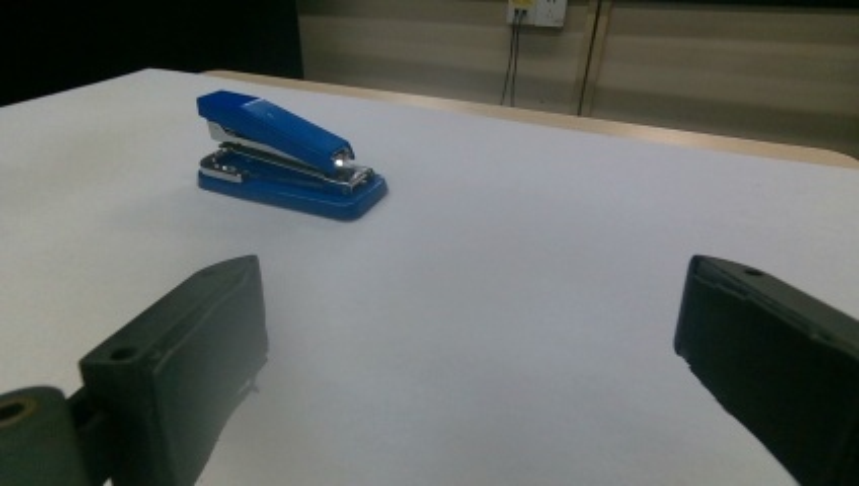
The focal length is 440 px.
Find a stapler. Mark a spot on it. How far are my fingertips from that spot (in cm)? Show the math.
Where the fingertips would meet: at (463, 268), depth ≈ 11.2 cm
Stapler: at (278, 165), depth ≈ 28.7 cm
Forward = object depth - fingertip depth = 28.7 - 11.2 = 17.5 cm
Right of the fingertips ≈ -10.7 cm
Down from the fingertips ≈ -5.7 cm
Distance = √(forward² + right² + down²) = √(17.5² + (-10.7)² + (-5.7)²) = 21.3 cm
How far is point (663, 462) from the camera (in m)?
0.146
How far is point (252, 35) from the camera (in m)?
1.144
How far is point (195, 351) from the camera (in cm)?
6.7
